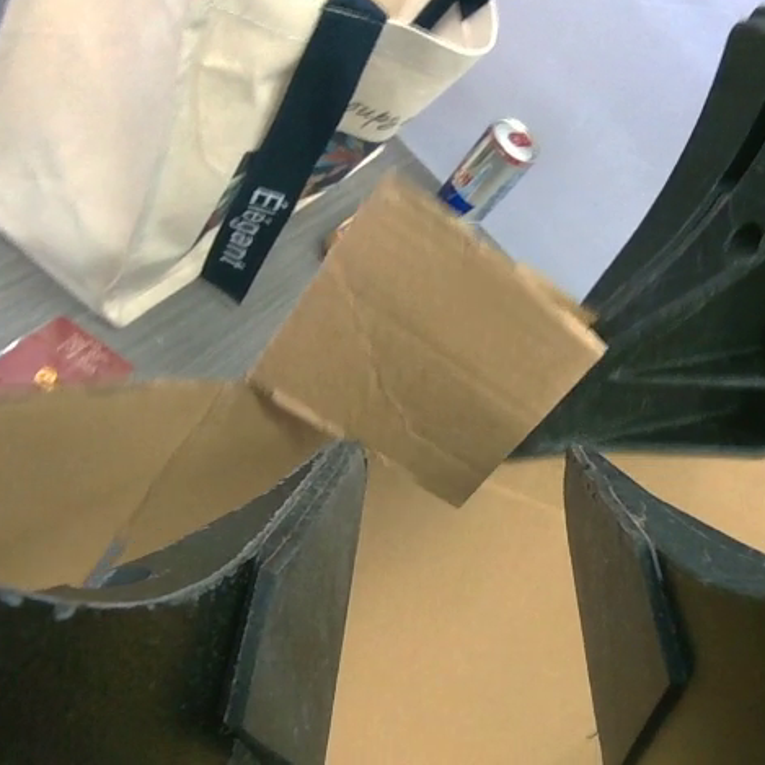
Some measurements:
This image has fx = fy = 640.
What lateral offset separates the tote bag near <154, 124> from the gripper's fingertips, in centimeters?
left: 16.9
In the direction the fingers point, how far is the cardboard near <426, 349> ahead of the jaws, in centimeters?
1.8
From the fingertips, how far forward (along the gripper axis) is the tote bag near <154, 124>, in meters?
0.246
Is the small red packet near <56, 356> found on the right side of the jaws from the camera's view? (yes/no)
no
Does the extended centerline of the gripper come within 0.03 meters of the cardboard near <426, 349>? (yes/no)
yes
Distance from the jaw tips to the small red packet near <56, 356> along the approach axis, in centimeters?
19.3
